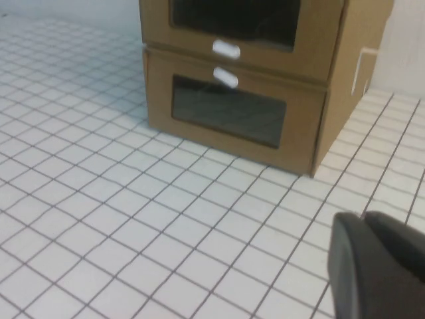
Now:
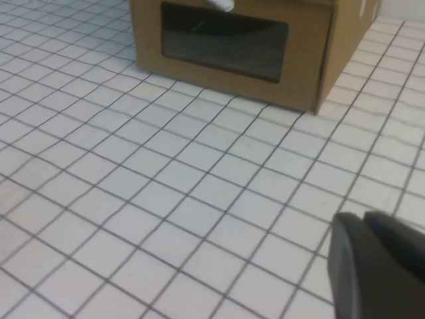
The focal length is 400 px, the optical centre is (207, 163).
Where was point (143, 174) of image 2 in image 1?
[152, 227]
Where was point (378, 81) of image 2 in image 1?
[369, 149]
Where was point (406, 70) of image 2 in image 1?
[395, 140]
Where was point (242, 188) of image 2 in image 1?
[245, 244]
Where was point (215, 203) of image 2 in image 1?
[221, 258]
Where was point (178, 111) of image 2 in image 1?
[185, 168]
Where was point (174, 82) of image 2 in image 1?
[181, 140]
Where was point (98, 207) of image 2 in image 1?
[111, 257]
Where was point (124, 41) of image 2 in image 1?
[135, 100]
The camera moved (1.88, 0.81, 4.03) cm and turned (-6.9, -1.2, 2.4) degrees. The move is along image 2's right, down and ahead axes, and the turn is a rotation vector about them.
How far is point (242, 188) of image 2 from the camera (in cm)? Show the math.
Same point in image 1: (245, 244)
Lens distortion: small
Corrected for the turn = (245, 244) rotated by (6.9, 1.2, -2.4) degrees = (255, 193)
Shift in x = 255 − 242 = 13 px
Pixels from centre = 255 − 207 = 48 px
Depth = (focal length × move right − pixels from centre × move ahead) ÷ shift = (400 × 1.88 − 48 × 4.03) ÷ 13 = (752 − 193.44) ÷ 13 = 558.56 ÷ 13 = 43.0 cm
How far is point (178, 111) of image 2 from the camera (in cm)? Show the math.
Same point in image 1: (185, 168)
Lens distortion: small
Corrected for the turn = (185, 168) rotated by (6.9, 1.2, -2.4) degrees = (193, 120)
Shift in x = 193 − 178 = 15 px
Pixels from centre = 193 − 207 = -14 px
Depth = (focal length × move right − pixels from centre × move ahead) ÷ shift = (400 × 1.88 − (-14) × 4.03) ÷ 15 = (752 − (-56.42)) ÷ 15 = 808.42 ÷ 15 = 53.9 cm
